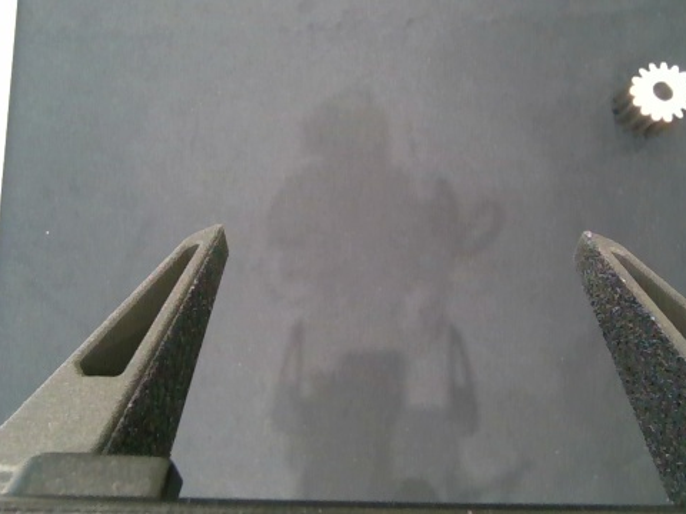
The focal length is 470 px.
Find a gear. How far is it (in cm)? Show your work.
Pixel: (653, 102)
Endpoints: (632, 79), (675, 118)
Apparent span = sqrt((675 - 632)^2 + (118 - 79)^2) = 58 px
Physical span ≈ 3.8 cm
Distance = focal length * physical span / apparent span = 470 * 3.8 / 58 = 30.8 cm
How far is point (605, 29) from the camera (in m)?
0.341
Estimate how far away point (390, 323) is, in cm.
30.7
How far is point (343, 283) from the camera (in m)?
0.312
